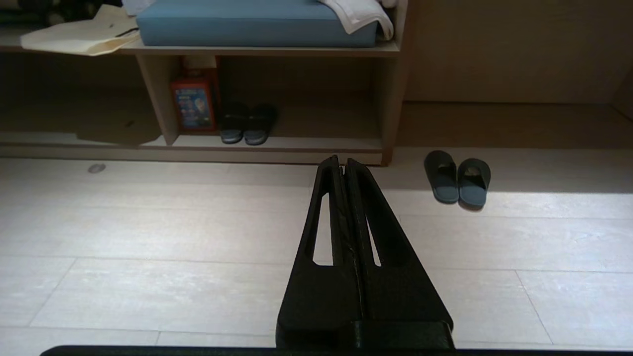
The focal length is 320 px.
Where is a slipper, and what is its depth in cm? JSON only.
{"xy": [440, 167], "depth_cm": 115.4}
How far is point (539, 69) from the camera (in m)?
1.46
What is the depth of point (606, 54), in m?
1.41
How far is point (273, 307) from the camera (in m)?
0.77
